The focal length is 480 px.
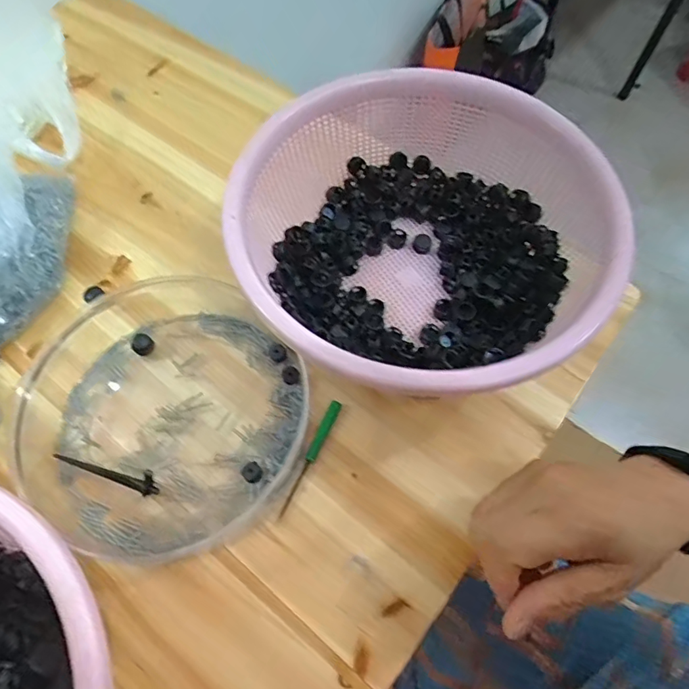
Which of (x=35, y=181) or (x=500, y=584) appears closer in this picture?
(x=500, y=584)

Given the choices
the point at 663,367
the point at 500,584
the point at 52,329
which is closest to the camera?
the point at 500,584

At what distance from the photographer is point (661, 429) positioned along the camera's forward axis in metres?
1.19

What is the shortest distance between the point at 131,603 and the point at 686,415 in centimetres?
128.6

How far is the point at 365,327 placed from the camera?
384 millimetres

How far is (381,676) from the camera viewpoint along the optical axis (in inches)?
11.79

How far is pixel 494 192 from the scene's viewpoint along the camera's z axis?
42.5 cm

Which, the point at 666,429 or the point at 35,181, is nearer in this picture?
the point at 35,181

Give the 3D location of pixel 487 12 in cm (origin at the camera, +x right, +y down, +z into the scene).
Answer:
(45.9, -106.4, 152.4)

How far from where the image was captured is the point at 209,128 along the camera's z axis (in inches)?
20.44

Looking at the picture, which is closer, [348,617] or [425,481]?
[348,617]

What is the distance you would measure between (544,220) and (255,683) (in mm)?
419

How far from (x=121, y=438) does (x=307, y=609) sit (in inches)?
7.33

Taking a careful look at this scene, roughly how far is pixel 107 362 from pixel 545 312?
13.88 inches

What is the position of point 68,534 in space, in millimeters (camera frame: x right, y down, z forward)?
(-193, 133, 332)

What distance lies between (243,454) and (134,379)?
116 mm

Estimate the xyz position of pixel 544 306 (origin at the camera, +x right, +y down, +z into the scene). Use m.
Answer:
(0.156, -0.030, 0.369)

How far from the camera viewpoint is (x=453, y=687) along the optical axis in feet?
1.65

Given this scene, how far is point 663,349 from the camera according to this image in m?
1.17

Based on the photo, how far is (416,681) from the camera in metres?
0.50

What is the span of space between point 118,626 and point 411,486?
21.9 cm

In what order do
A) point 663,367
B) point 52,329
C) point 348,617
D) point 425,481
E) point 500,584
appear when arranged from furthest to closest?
point 663,367
point 52,329
point 425,481
point 348,617
point 500,584

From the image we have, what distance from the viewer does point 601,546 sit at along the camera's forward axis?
0.763ft
